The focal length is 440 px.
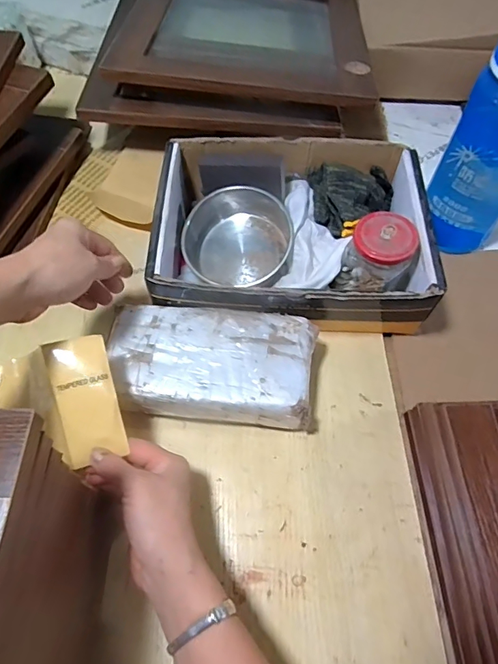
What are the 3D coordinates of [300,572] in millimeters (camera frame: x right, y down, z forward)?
(47, 219, 404)

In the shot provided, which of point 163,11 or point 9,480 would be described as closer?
point 9,480

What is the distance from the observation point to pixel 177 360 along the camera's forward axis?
0.439 metres

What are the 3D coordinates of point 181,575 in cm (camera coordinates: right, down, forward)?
(-4.7, 17.0, 31.0)

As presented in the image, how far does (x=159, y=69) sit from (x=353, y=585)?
0.612 m

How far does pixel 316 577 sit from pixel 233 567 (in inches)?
2.96

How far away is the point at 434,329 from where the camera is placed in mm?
546

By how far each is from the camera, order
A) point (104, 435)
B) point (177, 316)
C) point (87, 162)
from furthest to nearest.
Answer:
point (87, 162), point (177, 316), point (104, 435)

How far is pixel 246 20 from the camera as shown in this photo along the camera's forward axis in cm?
84.4

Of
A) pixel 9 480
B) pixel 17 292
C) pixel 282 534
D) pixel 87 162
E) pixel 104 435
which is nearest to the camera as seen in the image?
pixel 9 480

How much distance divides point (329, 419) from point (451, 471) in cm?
12.7

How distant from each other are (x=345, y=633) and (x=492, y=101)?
52.7cm

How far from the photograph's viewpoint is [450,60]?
72.8 centimetres

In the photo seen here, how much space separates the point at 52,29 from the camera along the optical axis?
740 mm

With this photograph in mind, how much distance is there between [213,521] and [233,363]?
0.498 ft

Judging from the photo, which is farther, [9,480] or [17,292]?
[17,292]

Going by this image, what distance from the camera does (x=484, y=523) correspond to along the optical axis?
14.32 inches

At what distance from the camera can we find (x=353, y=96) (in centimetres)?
55.1

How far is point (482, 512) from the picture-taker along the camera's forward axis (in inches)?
14.47

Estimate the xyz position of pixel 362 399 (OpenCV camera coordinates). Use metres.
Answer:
(0.124, 0.074, 0.487)

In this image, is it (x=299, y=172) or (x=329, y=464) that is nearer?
(x=329, y=464)

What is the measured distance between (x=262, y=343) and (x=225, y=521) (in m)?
0.174

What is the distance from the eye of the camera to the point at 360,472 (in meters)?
0.448
